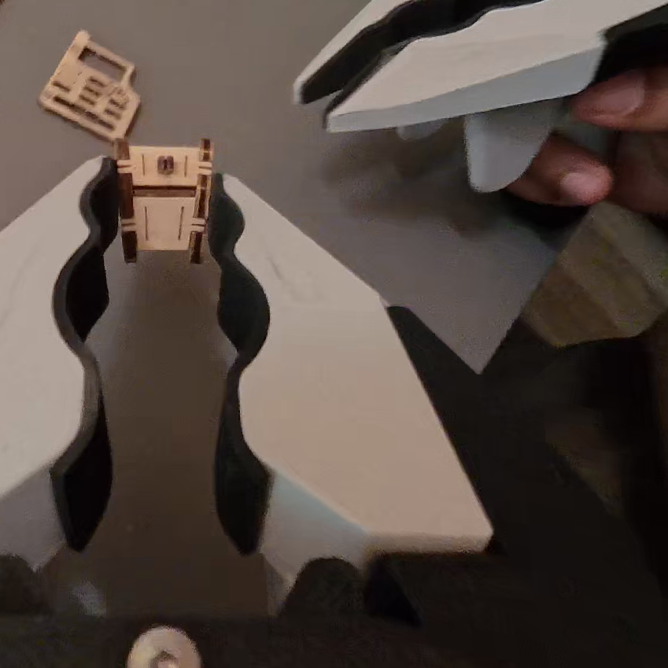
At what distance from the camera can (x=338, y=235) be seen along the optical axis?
22.6 centimetres

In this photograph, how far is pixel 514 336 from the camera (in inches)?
10.97

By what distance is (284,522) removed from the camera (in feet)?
0.246

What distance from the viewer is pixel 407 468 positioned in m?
0.078

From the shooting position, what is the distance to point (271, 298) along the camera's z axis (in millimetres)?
96

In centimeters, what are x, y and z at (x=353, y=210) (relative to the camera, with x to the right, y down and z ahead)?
(0.6, -4.5, 23.6)

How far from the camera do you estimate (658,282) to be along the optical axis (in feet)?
6.101

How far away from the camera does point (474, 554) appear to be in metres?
0.072

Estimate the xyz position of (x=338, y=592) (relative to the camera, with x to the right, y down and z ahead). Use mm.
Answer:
(0, 23, 65)

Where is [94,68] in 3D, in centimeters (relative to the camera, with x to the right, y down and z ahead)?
(-7.8, -8.8, 18.9)

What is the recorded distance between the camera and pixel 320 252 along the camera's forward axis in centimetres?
10.8

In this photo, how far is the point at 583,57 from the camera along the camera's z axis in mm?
162
